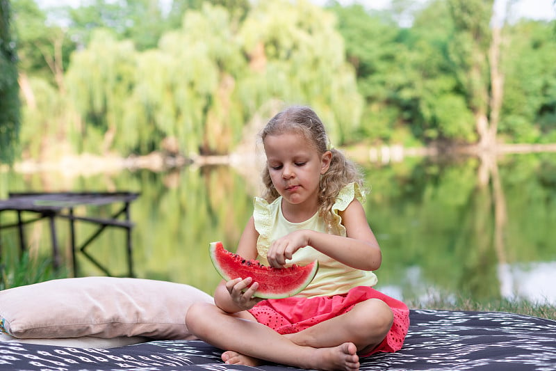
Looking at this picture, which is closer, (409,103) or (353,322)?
(353,322)

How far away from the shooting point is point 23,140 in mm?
27688

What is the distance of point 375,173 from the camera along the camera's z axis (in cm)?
2206

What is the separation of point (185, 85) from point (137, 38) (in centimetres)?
1893

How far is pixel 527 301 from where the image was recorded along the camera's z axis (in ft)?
13.5

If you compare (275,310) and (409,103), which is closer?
(275,310)

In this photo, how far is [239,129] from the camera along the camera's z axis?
23.3 meters

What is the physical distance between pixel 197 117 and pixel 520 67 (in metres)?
20.8

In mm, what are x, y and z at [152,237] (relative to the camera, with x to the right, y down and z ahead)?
(-2369, 971, 11273)

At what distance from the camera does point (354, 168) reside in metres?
2.76

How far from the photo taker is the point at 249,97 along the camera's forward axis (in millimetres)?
22203

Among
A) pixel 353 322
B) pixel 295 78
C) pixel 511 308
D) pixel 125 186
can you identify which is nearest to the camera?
pixel 353 322

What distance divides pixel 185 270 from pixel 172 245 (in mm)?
1908

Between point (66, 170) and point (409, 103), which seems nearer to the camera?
point (66, 170)

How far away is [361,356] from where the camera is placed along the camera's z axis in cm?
245

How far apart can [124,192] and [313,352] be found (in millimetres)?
6439

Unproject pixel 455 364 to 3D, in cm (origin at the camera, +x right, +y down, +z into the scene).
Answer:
(64, 64, 214)

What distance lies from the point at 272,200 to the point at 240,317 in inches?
23.8

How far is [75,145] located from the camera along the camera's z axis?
25875 millimetres

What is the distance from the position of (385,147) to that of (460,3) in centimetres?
949

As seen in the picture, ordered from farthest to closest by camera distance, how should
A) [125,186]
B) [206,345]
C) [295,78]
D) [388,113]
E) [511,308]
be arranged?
1. [388,113]
2. [295,78]
3. [125,186]
4. [511,308]
5. [206,345]

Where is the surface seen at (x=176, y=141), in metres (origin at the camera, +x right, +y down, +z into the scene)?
(-4.79, -2.06, 28.08)

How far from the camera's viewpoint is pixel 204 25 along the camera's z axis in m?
22.6
